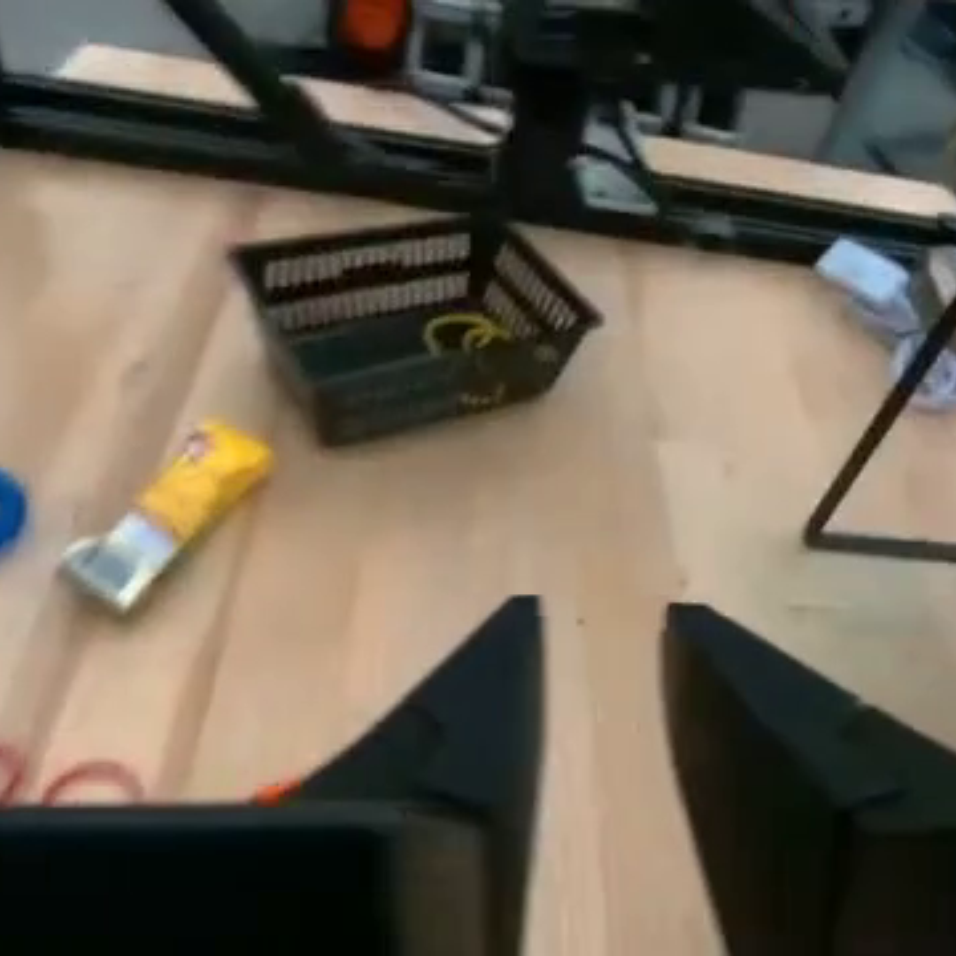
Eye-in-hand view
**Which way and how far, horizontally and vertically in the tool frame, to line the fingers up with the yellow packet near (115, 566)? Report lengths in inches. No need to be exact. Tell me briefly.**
Shift 6 in to the left and 3 in down.

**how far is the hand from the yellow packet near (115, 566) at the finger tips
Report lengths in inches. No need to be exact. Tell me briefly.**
Approximately 10 in.

